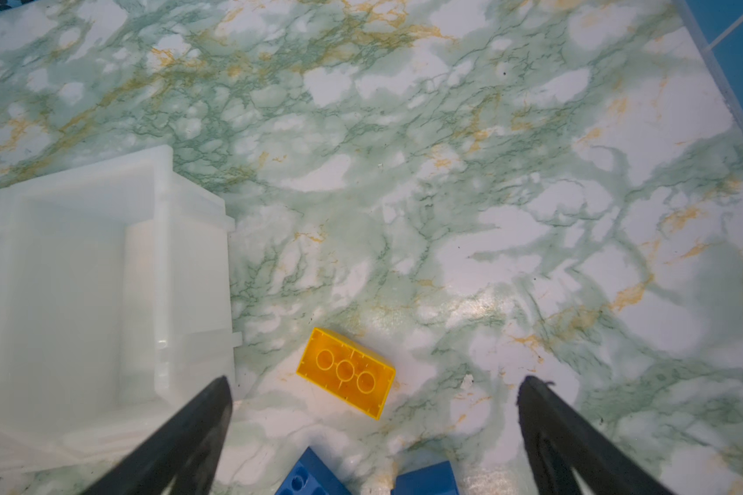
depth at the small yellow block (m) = 0.205
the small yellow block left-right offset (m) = left by 0.021
